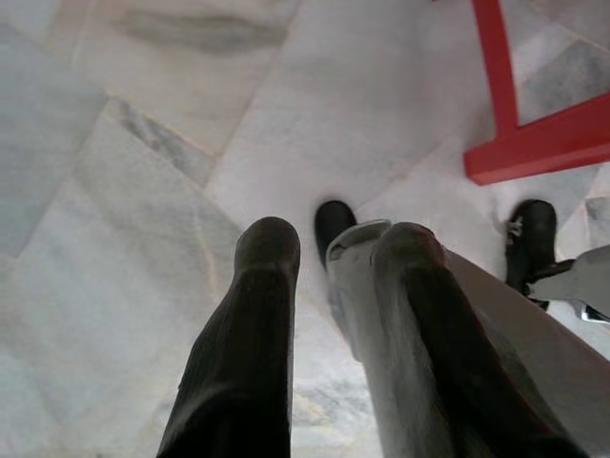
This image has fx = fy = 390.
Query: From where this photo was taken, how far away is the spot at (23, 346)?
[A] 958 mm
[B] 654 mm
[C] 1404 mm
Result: [B]
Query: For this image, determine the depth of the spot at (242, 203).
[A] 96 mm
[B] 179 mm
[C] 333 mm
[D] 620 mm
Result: [D]
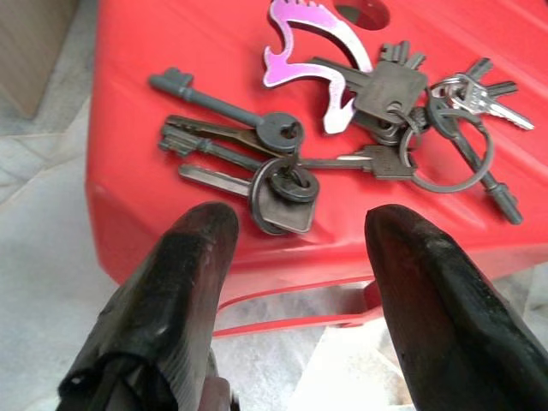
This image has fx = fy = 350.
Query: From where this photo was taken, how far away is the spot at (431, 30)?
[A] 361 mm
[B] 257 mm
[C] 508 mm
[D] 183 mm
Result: [D]
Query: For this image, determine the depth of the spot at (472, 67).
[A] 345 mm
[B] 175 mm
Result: [B]
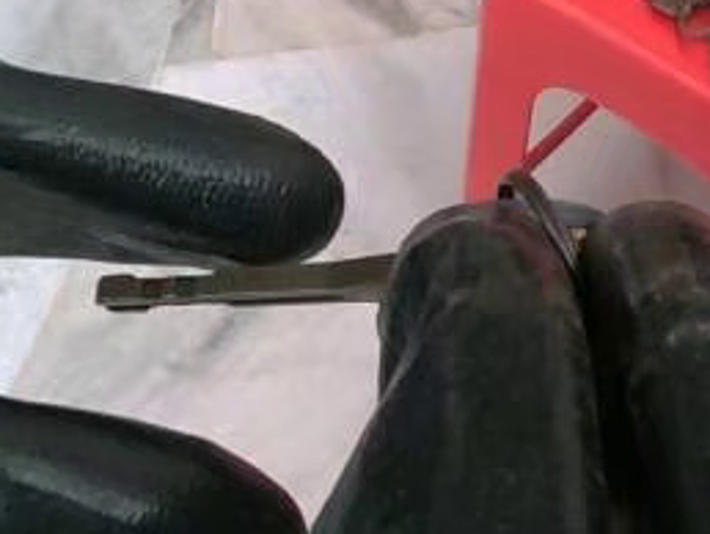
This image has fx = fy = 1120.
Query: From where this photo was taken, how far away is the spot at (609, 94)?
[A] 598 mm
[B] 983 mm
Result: [A]
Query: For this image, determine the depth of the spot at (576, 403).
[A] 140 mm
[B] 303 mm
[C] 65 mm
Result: [C]
